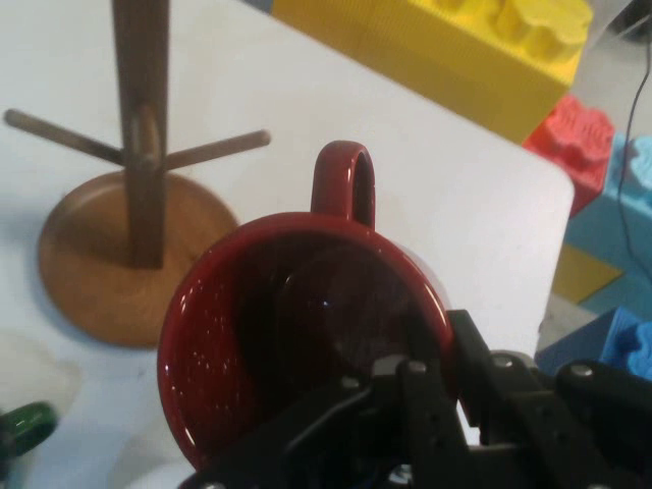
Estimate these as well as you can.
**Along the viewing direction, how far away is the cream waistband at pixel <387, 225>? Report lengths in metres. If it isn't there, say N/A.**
N/A

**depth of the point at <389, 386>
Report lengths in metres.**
0.141

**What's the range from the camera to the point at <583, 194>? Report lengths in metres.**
1.021

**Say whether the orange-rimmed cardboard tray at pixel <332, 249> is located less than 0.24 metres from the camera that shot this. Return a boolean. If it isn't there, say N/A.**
N/A

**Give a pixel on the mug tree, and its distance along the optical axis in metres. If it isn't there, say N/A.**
<138, 152>, 0.341 metres

